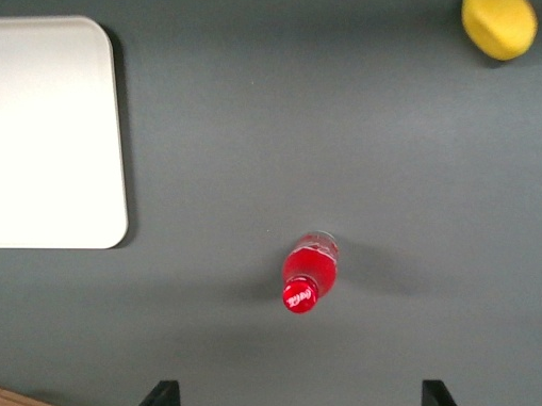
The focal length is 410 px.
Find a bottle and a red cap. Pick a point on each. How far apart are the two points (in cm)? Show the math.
Bottle: pixel (309, 272), depth ≈ 35.0 cm
Red cap: pixel (299, 294), depth ≈ 32.0 cm
Gap in the image plane ≈ 1.7 cm
Depth gap = 35.0 - 32.0 = 3.0 cm
Distance = √(gap in the image plane² + depth gap²) = √(1.7² + 3.0²) = 3.4 cm
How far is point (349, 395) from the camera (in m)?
0.525
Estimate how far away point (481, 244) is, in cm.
48.2
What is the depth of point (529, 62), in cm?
44.4
